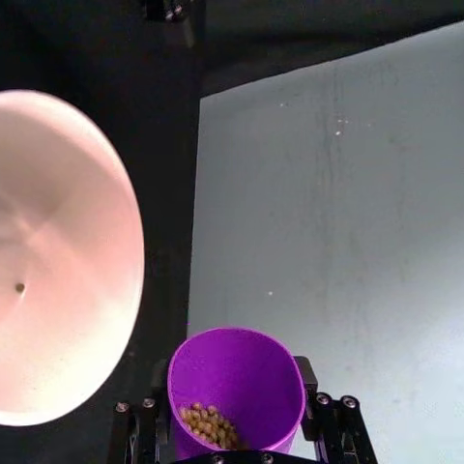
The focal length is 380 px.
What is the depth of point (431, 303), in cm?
62.9
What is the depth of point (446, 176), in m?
0.670
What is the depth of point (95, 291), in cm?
21.7
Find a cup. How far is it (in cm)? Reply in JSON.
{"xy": [19, 237], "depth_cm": 21.5}
